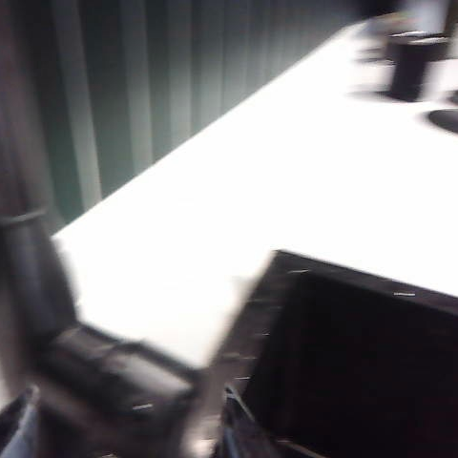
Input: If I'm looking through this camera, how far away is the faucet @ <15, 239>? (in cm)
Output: The distance from the camera to the faucet @ <15, 239> comes out to 15.4 cm.
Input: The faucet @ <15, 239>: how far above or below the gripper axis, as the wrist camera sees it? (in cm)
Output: In gripper coordinates, the vertical delta from the gripper's pointing axis to the faucet @ <15, 239> is 0.2 cm up.
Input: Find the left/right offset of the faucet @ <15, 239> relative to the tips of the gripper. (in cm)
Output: The horizontal offset in the image from the tool tip to the faucet @ <15, 239> is 4.7 cm to the left.
